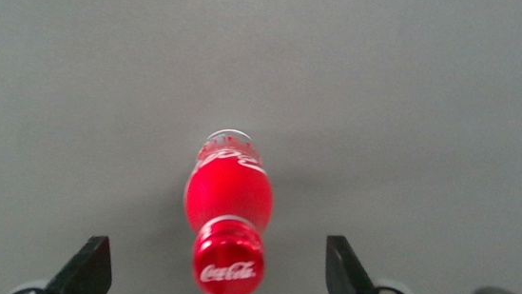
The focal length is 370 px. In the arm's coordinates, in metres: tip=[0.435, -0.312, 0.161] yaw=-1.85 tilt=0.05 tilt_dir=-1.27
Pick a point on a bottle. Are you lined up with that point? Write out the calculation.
Bottle: at (227, 194)
Spot straight below the gripper: (214, 242)
Offset right in the image ≈ 0.007 m
Offset up in the image ≈ 0.012 m
Image right, in the arm's axes = (cos(yaw), sin(yaw)) = (cos(-1.85), sin(-1.85)) = (-0.276, -0.961)
Image up, in the arm's axes = (-sin(yaw), cos(yaw)) = (0.961, -0.276)
Move = offset right · image right + offset up · image up = 0.007 · (-0.276, -0.961) + 0.012 · (0.961, -0.276) = (0.010, -0.010) m
New position = tip + move = (0.435, -0.312) + (0.010, -0.010) = (0.445, -0.322) m
Distance to move = √(0.010² + (-0.010)²) = 0.014 m
Lined up (within 0.02 m)? 0.014 < 0.02, so yes
